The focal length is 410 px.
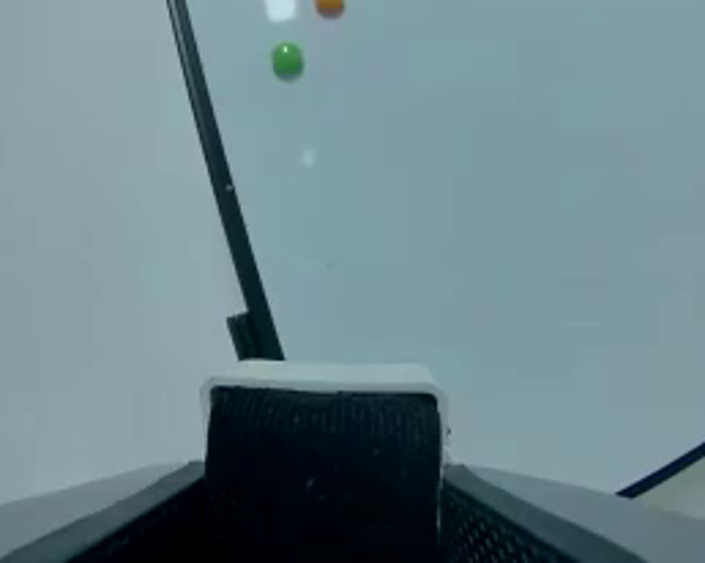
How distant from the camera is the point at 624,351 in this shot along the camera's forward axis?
1.270 ft

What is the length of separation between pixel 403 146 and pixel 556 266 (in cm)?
18.9

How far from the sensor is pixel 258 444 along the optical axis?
9.2cm

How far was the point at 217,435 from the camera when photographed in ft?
0.309

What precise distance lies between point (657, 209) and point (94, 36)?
25.30 inches

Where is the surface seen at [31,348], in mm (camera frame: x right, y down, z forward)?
(-339, 75, 369)

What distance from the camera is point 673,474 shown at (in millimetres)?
394

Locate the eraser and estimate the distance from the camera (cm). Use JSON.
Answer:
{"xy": [321, 542], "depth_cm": 8.9}

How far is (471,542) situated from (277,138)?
14.06 inches

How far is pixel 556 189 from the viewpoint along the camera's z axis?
1.252 feet

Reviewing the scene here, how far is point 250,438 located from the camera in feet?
0.303

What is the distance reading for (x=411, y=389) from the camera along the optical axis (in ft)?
0.324

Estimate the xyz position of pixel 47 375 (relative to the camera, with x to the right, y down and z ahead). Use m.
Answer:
(-0.319, 0.103, 0.370)

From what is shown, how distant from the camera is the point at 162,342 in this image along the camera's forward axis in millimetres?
374

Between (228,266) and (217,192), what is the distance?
0.070m
